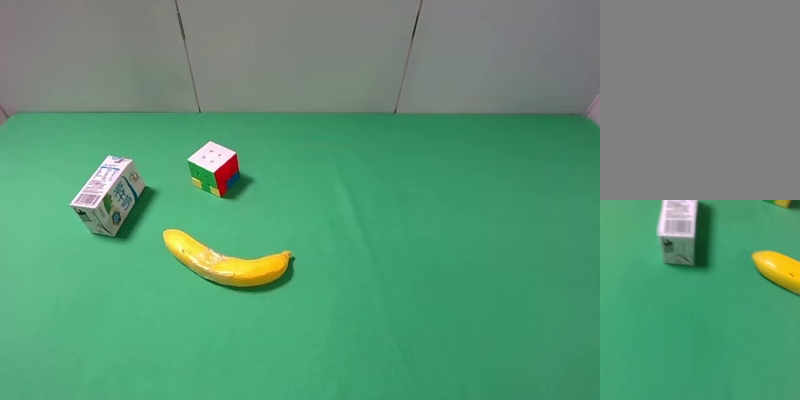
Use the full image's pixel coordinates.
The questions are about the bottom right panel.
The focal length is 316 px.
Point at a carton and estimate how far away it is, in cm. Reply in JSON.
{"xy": [678, 231], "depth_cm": 36.7}
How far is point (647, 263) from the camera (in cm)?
42.0
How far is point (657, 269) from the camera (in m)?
0.417
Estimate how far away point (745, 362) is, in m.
0.377
